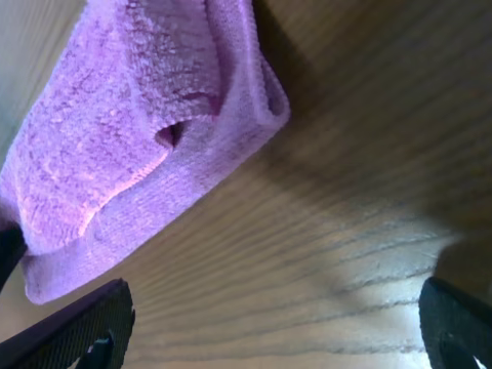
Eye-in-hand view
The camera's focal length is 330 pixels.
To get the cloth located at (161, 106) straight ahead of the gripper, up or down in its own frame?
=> up
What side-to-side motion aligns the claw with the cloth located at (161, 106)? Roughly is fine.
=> left by 4 cm
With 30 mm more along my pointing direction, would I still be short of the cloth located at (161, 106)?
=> yes
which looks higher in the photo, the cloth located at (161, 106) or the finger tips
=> the cloth located at (161, 106)
